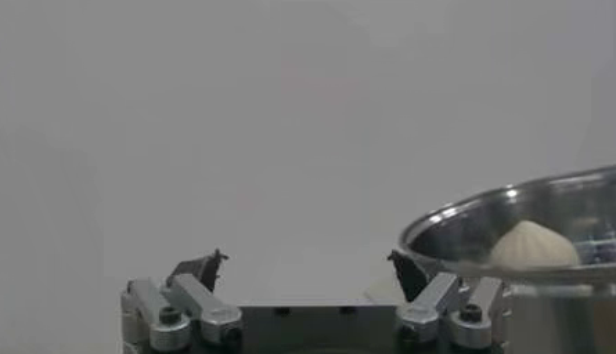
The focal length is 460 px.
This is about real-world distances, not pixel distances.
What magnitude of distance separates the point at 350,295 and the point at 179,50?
459mm

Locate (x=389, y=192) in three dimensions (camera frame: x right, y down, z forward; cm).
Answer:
(12.6, 2.4, 71.9)

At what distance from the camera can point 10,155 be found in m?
0.646

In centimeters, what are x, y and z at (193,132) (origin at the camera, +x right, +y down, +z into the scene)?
(-17.4, -6.8, 67.5)

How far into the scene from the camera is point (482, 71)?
2.348 feet

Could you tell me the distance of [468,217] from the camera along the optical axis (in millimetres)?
467

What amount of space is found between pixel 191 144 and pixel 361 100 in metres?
0.268

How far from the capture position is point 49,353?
68.5cm

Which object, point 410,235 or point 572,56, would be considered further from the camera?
point 572,56

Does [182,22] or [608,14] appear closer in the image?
[182,22]

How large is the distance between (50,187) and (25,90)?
0.147m

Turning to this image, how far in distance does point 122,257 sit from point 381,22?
20.98 inches

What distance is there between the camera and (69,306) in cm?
68.2

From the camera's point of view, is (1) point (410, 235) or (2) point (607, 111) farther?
(2) point (607, 111)

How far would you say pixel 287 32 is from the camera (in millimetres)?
677

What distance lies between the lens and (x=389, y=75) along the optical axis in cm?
70.1

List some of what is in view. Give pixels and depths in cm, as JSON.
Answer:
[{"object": "steamer", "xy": [613, 274], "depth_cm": 23.3}]

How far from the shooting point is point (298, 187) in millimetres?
703
